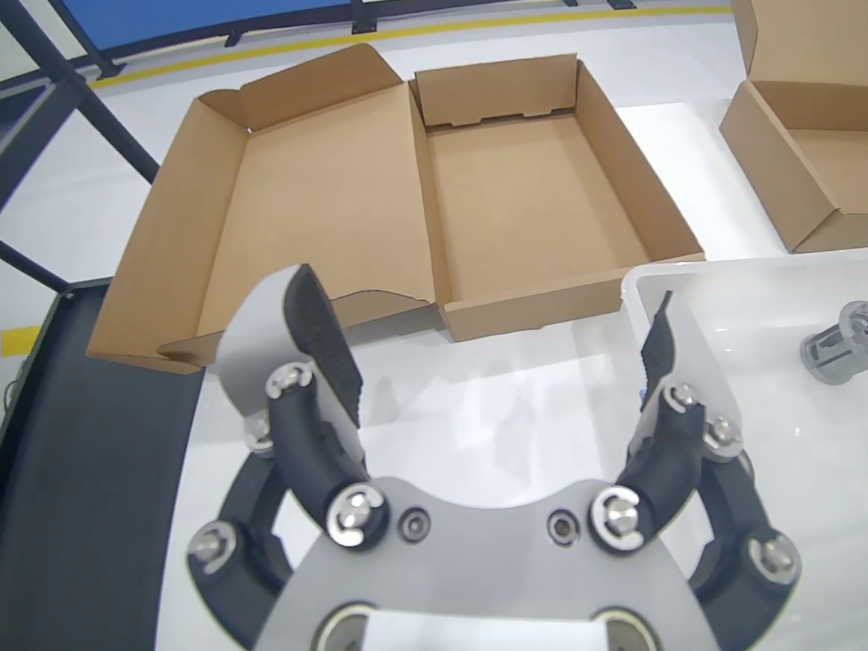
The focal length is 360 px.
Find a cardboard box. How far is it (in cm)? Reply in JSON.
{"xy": [498, 195], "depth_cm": 40.0}
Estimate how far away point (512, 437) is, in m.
0.27
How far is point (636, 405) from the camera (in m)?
0.28
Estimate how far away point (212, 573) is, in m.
0.06
